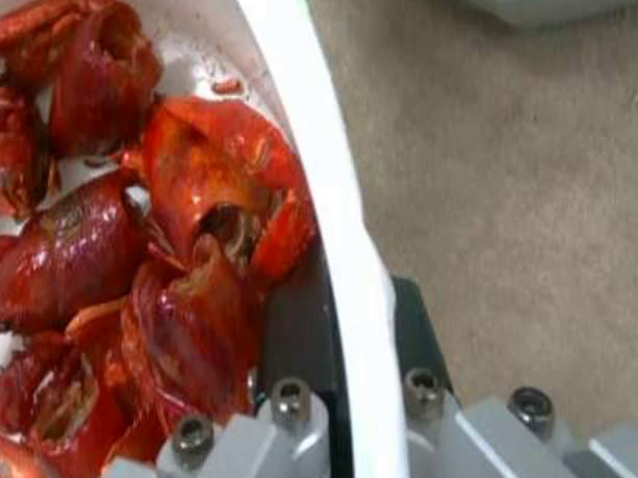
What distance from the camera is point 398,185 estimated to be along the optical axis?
27.42 inches

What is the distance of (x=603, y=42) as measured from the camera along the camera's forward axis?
2.023 ft

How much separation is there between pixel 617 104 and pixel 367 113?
30.1cm

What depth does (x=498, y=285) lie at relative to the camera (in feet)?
2.168

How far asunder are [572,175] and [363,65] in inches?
11.30

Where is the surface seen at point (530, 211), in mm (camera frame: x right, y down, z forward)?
(263, -26, 648)

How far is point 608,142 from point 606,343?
0.181m

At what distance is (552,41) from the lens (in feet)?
2.080

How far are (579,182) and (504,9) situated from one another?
188 mm

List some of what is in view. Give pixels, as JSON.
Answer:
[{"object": "wall", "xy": [333, 197]}]

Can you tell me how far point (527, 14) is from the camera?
571 millimetres

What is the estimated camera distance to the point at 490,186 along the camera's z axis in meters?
0.661

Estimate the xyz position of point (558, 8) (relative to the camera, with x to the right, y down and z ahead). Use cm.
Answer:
(26.0, -18.8, 56.0)

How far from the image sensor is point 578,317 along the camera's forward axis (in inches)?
24.99

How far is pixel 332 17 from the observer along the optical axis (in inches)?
28.59
